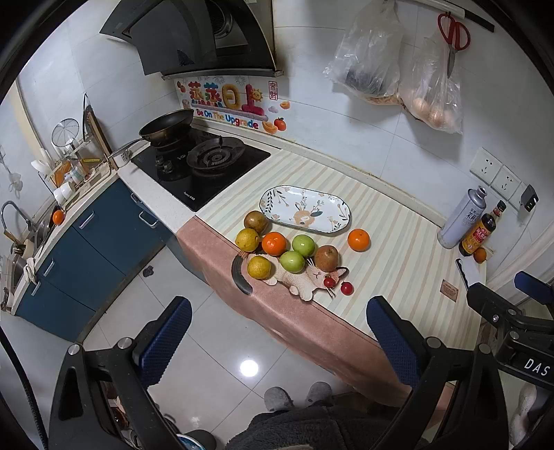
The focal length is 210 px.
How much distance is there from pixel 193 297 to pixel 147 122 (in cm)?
117.5

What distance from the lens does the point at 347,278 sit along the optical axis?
529 millimetres

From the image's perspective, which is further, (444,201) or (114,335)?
(114,335)

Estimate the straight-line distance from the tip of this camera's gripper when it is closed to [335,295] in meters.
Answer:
0.417

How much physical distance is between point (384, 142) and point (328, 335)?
595 mm

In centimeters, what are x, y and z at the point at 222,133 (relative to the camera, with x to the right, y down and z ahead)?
(-29.8, -53.9, 101.0)

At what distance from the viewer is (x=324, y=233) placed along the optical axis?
588 mm

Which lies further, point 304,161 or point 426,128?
point 304,161

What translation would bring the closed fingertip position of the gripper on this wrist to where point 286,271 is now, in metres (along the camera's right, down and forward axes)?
(0.020, 0.059, 0.417)

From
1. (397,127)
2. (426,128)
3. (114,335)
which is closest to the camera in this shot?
(426,128)

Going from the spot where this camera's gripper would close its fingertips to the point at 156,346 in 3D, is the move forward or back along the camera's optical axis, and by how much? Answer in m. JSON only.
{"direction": "back", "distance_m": 0.058}

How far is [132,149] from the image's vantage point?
3.262 feet

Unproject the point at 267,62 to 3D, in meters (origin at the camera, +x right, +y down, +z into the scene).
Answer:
(-0.034, -0.550, 0.510)

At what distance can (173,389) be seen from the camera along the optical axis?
36.68 inches

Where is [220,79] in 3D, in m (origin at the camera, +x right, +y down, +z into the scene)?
(-0.273, -0.729, 0.774)

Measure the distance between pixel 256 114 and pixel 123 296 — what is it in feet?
5.134

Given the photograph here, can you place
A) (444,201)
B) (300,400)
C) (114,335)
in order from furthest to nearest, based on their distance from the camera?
(114,335)
(300,400)
(444,201)

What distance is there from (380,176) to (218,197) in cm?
58.2

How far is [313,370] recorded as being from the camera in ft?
3.399

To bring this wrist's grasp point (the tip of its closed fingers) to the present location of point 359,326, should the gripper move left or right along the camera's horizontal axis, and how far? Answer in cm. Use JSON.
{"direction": "right", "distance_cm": 19.6}

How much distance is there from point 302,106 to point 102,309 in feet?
6.129

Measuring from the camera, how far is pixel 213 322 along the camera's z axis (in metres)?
1.207

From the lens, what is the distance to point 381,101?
1.479 ft

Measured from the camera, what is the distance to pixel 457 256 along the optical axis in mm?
541

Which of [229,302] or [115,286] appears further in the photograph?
[115,286]

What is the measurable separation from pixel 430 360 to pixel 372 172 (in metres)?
0.749

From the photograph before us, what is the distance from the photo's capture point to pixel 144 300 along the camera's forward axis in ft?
4.192
